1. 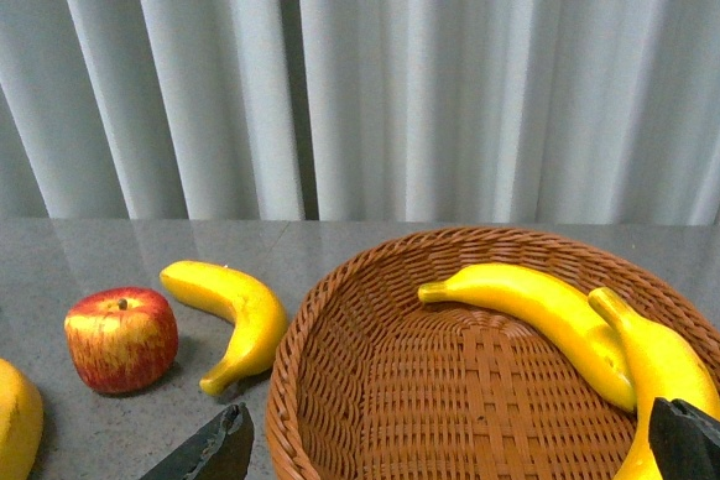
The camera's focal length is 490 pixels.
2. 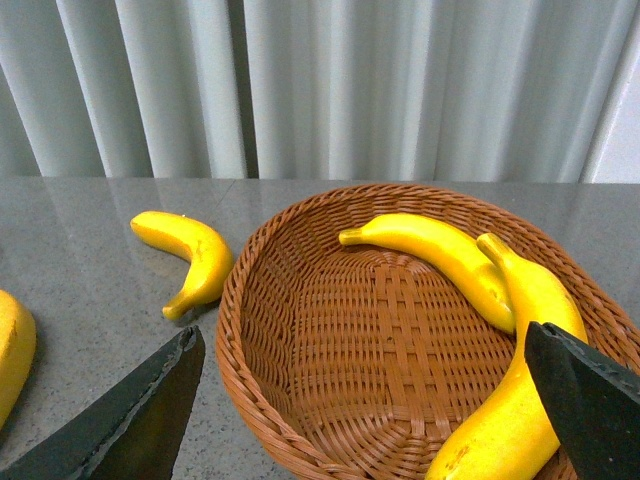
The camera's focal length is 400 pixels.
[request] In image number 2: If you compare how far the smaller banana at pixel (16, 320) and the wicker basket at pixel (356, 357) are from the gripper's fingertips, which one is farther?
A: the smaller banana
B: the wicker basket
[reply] A
